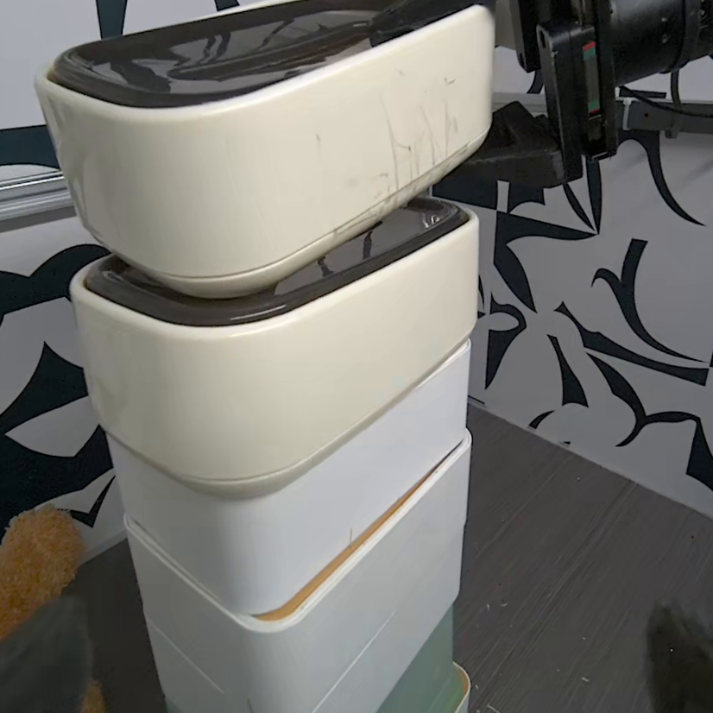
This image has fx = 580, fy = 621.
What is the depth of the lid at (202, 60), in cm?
21.7
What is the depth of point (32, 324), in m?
0.623
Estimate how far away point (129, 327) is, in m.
0.198
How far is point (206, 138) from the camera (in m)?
0.174
